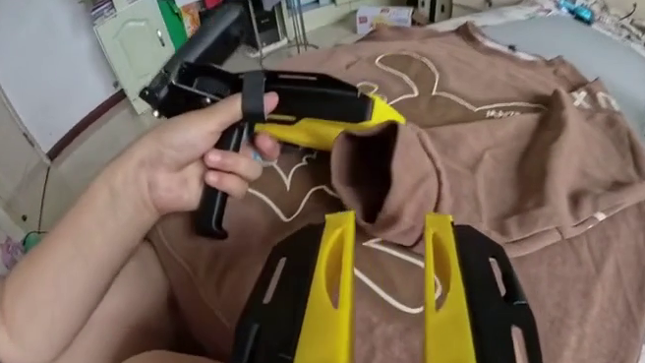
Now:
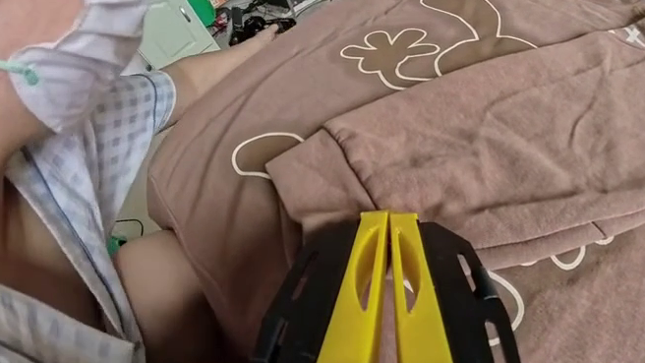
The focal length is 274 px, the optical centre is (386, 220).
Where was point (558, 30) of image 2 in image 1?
[485, 89]
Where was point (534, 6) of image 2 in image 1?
[468, 69]
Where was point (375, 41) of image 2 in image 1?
hidden
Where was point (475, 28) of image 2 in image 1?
[416, 85]
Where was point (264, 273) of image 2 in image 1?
[234, 261]
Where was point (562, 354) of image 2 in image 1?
hidden
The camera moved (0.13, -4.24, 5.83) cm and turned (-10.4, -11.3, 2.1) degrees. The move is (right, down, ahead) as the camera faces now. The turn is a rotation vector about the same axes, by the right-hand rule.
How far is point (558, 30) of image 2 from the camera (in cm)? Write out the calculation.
Same point in image 1: (485, 89)
Lens distortion: too large to triangulate
Depth ≈ 26.8 cm
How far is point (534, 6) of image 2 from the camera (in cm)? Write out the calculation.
Same point in image 1: (468, 69)
Lens distortion: too large to triangulate
Depth ≈ 29.8 cm
